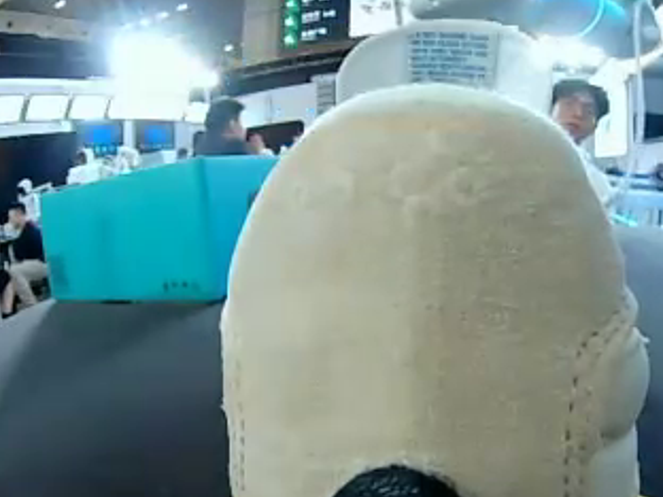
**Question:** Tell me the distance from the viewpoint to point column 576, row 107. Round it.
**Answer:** Approximately 48 in

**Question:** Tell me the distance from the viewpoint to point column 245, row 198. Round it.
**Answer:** Approximately 19 in

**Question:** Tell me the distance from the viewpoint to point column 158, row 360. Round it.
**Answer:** Approximately 12 in

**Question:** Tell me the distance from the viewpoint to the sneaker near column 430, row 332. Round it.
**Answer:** Approximately 2 in

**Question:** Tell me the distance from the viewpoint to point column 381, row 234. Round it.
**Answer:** Approximately 2 in

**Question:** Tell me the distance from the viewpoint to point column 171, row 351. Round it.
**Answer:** Approximately 12 in

